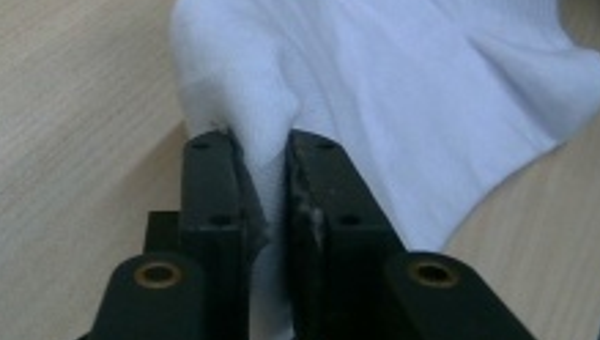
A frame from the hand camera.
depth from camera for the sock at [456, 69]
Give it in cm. 21.1 cm
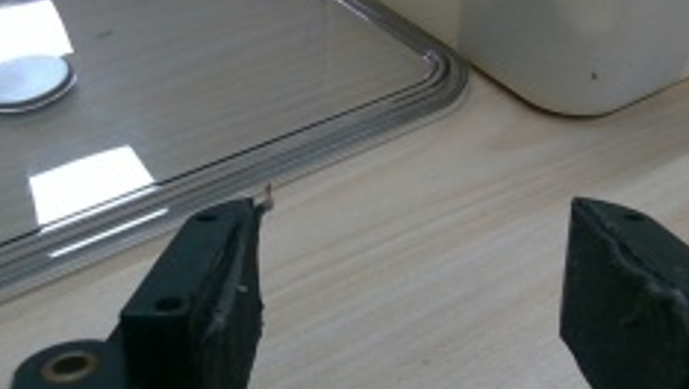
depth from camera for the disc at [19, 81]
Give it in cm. 24.6 cm
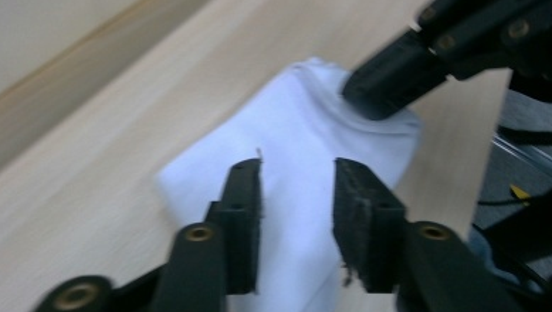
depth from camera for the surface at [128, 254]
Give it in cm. 13.6 cm
